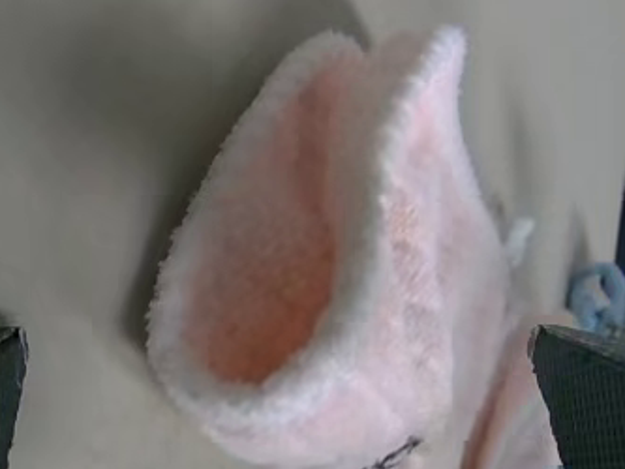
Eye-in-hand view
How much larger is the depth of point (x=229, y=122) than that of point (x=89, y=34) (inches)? Roughly 1.2 in.
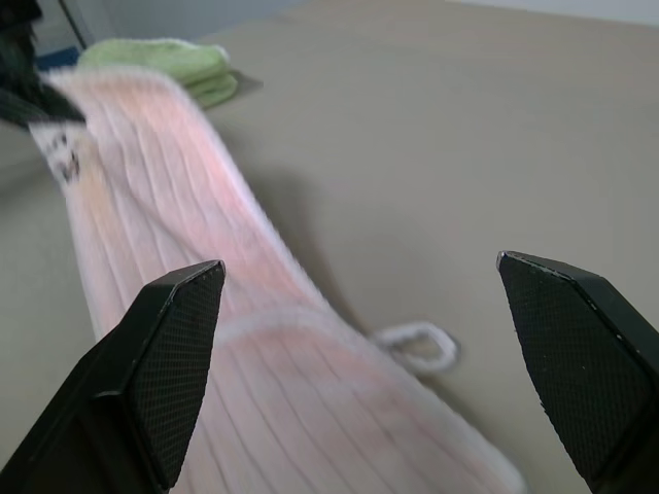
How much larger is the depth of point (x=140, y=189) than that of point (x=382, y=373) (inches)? Roughly 3.7 in.
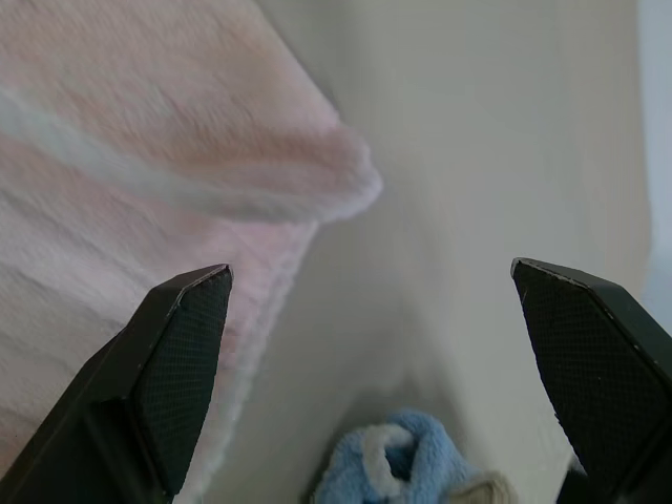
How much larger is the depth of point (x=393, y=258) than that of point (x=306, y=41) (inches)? Roughly 1.6 in.
